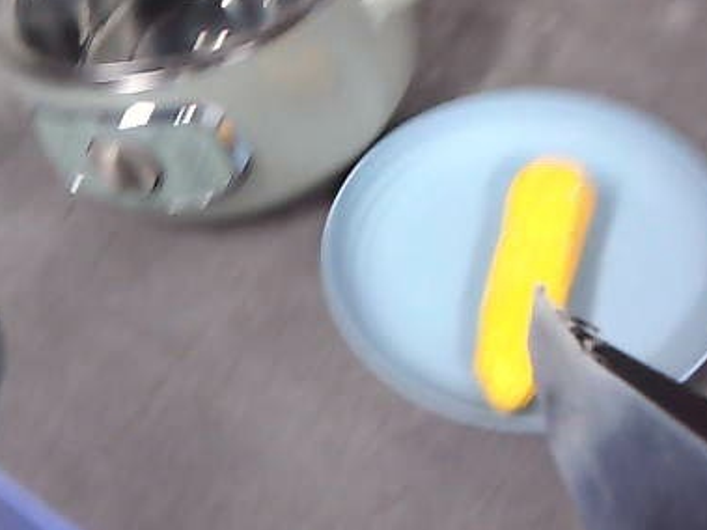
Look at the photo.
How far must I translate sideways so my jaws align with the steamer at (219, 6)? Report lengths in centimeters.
Approximately 3.4 cm to the left.
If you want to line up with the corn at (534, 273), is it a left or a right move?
Right, that's it.
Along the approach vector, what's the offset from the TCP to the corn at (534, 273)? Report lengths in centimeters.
About 23.4 cm, forward only.
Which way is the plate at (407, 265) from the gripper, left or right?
Right, that's it.
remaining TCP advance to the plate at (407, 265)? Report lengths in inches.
Approximately 11.2 in.
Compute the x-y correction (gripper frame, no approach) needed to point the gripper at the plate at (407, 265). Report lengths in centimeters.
Move the gripper 7.3 cm to the right and 13.9 cm down.
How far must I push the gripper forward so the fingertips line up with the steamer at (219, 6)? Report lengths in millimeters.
Roughly 446 mm ahead of the tips.
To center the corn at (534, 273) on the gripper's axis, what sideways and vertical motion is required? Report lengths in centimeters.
To center the corn at (534, 273) on the tool axis, the gripper moves 12.3 cm to the right and 11.6 cm down.
